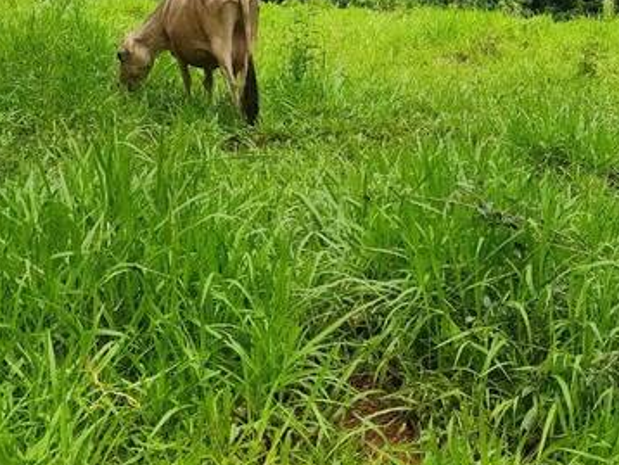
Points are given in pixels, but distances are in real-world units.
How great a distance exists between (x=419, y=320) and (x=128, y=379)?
88cm

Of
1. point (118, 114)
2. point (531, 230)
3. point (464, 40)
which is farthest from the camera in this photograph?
point (464, 40)

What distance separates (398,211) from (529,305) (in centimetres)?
58

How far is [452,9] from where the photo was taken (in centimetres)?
1253

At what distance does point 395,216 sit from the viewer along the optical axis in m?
3.04

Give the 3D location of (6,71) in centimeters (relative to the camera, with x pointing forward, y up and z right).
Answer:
(664, 120, -224)

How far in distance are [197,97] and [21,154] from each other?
1731mm

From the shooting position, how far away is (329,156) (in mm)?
5015

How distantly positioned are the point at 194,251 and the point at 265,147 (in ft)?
8.61

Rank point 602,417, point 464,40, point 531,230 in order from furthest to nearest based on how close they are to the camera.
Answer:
point 464,40 → point 531,230 → point 602,417

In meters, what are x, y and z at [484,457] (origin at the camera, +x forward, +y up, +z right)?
(2.13, -0.54, 0.42)

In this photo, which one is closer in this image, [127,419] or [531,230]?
[127,419]

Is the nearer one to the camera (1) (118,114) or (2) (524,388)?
(2) (524,388)

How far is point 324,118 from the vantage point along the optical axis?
20.2ft

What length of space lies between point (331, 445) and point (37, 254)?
109 cm

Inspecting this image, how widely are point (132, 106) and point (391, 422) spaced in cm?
395

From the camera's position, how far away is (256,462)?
7.63 ft

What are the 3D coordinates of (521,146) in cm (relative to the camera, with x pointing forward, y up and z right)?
(491, 49, 120)

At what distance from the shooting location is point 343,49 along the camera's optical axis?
9424 mm

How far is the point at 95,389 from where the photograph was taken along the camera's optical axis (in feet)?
7.97

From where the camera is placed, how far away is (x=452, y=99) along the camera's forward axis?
6756 millimetres

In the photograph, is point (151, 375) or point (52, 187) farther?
point (52, 187)

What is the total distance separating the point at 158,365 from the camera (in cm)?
254
